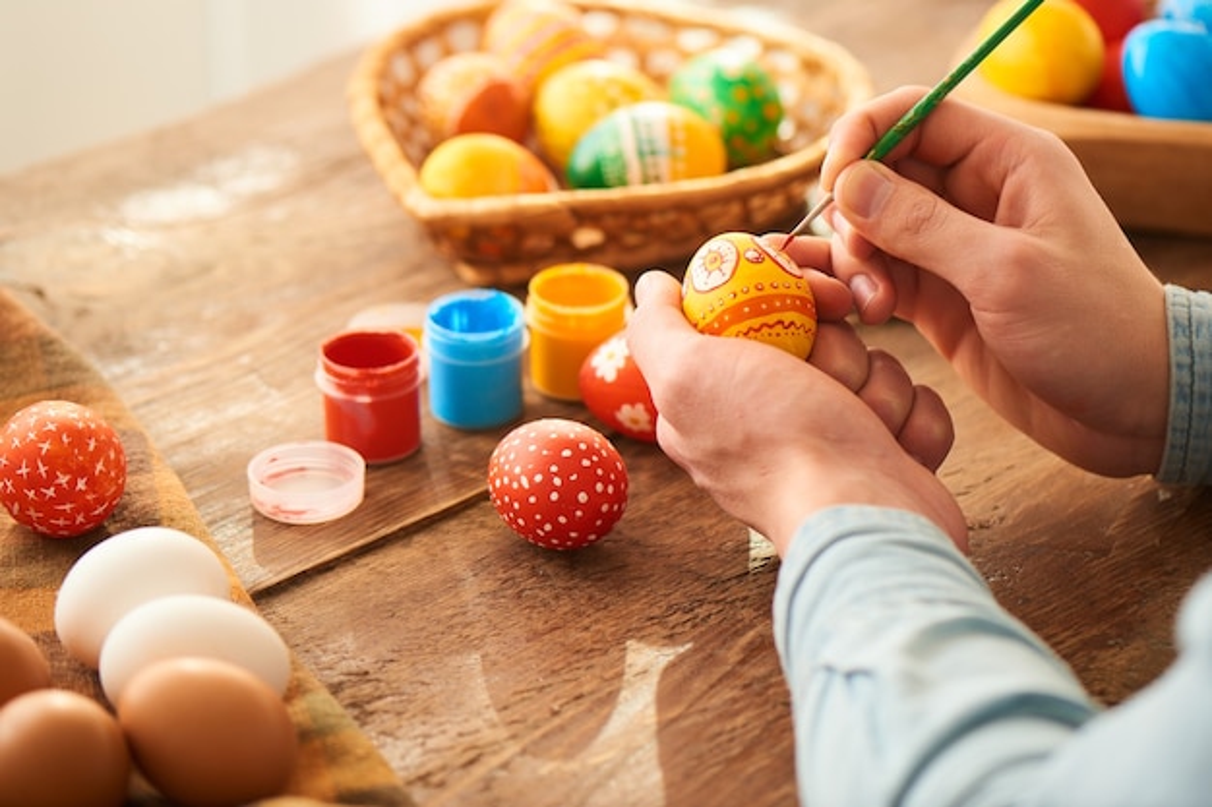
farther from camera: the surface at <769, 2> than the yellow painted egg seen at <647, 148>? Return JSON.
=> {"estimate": true}
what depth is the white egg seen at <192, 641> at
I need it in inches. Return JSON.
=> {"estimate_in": 23.8}
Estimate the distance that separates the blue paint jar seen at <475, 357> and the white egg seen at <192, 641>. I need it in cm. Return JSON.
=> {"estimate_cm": 19.5}
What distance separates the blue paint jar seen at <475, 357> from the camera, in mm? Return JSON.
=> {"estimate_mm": 769}
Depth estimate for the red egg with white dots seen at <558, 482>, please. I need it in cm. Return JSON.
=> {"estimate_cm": 69.9}
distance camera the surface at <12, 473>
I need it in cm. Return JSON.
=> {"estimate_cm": 68.7}
